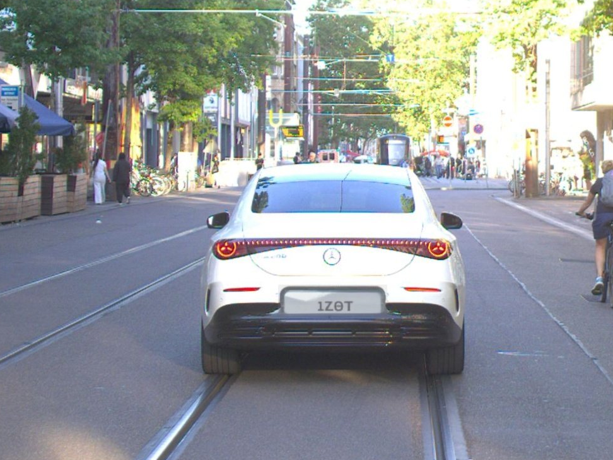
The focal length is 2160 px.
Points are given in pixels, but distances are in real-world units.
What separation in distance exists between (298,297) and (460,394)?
1.24 metres

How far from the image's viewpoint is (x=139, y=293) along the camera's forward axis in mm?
23569

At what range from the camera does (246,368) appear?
14.6 m

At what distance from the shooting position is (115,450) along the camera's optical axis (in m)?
11.3

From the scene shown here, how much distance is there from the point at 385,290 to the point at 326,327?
0.45 metres

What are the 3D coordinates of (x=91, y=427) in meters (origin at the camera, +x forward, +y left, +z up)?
(12.24, 1.21, -1.10)

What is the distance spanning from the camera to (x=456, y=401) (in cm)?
1393

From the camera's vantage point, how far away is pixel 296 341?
13912mm

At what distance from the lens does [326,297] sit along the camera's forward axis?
45.2 ft

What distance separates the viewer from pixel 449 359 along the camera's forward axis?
14488mm

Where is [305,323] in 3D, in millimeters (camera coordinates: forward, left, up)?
(13906, 4, -596)

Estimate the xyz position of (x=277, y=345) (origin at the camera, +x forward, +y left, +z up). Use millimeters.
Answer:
(13870, 188, -733)

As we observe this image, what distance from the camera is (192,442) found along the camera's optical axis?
11675mm

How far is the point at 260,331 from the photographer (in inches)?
547
